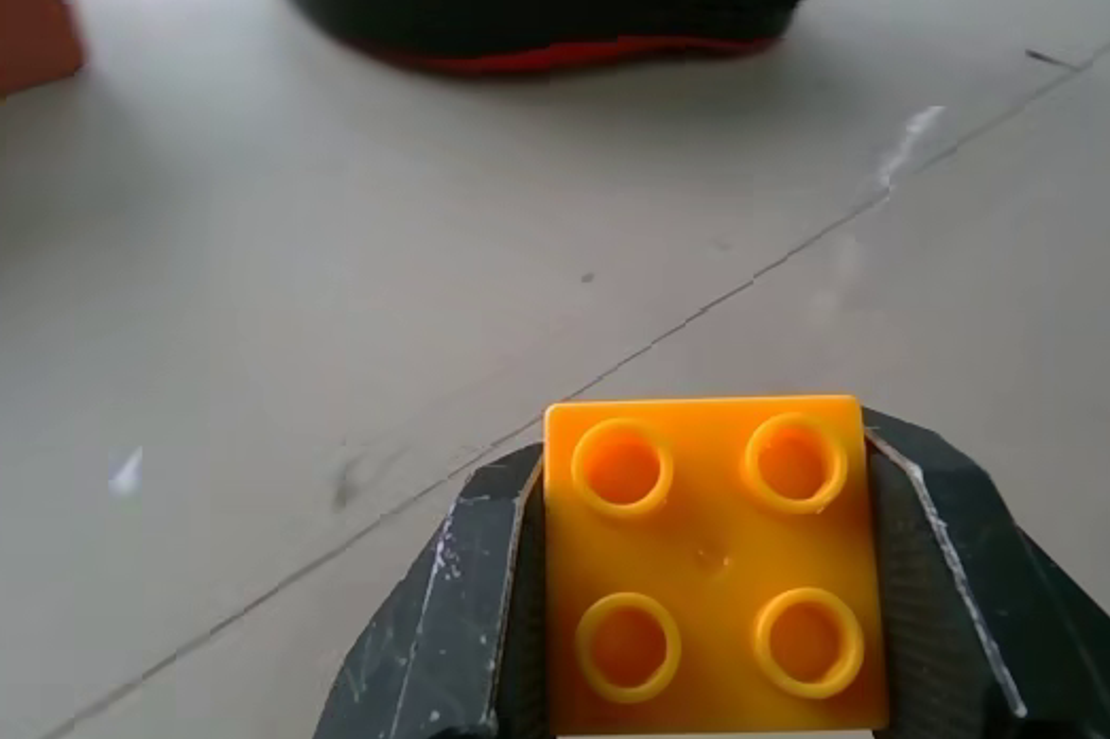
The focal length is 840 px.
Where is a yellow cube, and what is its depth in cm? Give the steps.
Pixel: (714, 565)
Opposite edges: (710, 400), (719, 731)
Apparent size = sqrt((719 - 710)**2 + (731 - 400)**2) = 331 px
Physical size ~ 3.2 cm
Depth = focal length * physical size / apparent size = 840 * 3.2 / 331 = 8.1 cm
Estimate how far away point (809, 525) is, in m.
0.084
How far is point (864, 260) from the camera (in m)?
0.302
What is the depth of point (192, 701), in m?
0.171
